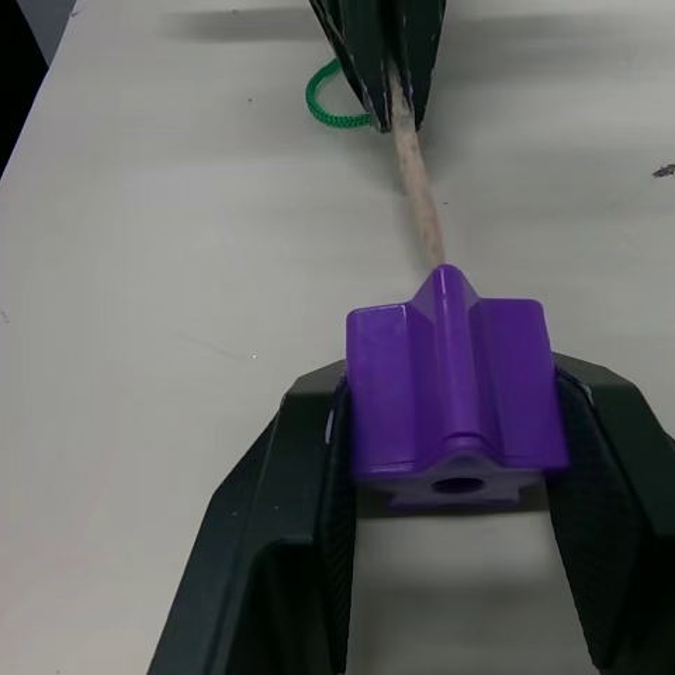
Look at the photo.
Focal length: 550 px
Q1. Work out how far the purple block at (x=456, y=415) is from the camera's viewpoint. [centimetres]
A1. Roughly 6.9 cm.

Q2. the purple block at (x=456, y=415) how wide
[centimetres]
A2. Roughly 3.0 cm.

